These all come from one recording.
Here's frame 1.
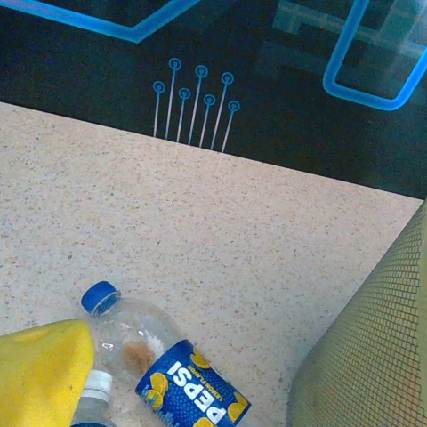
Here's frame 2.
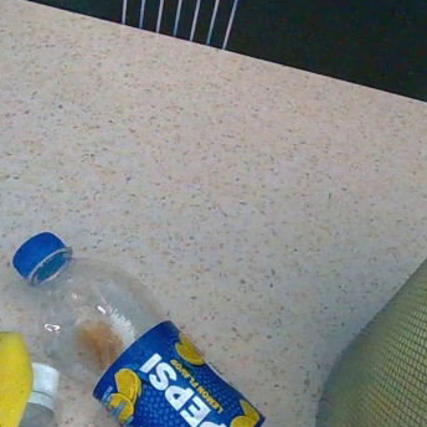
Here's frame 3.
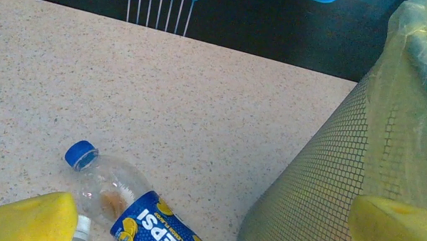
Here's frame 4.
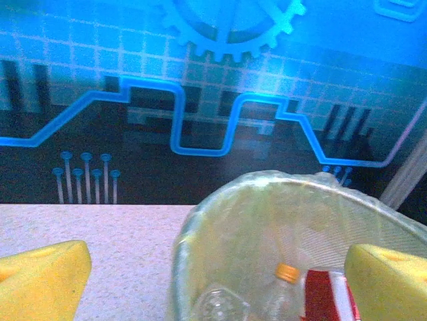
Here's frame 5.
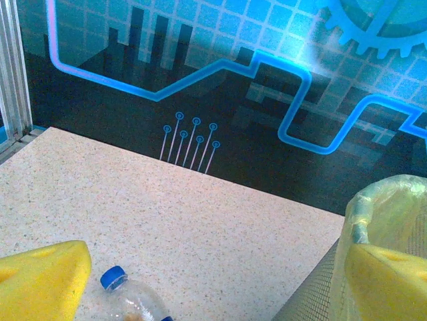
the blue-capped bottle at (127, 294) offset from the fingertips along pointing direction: 14.2 cm
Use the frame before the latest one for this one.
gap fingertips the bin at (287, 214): 24.1 cm
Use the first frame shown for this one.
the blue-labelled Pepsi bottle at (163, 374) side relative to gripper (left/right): Left
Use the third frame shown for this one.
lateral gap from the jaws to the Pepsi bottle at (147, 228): Left by 5.8 cm
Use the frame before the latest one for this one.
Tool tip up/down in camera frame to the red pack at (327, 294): Down
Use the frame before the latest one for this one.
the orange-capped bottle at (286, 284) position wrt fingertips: Right by 8.9 cm, down by 21.7 cm, forward by 15.5 cm
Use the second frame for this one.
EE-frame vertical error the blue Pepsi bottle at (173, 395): Down by 13.5 cm
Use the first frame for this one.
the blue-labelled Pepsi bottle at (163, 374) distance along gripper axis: 11.2 cm
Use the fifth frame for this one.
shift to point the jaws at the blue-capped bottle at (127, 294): Left by 11.3 cm, down by 22.5 cm
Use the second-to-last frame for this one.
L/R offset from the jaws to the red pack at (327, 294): Right by 10.1 cm
